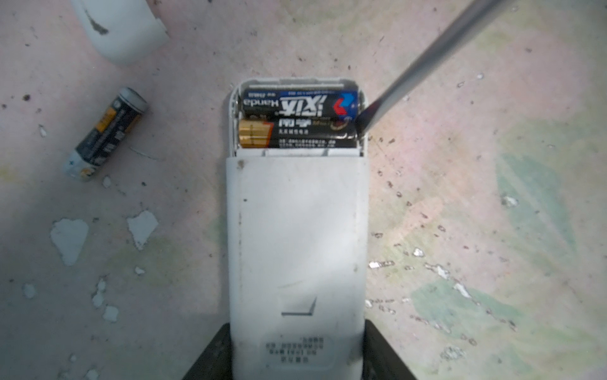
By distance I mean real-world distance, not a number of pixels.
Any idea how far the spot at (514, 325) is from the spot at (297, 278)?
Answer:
4.0 inches
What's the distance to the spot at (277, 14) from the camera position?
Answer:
3.6 inches
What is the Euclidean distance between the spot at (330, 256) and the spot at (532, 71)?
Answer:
4.4 inches
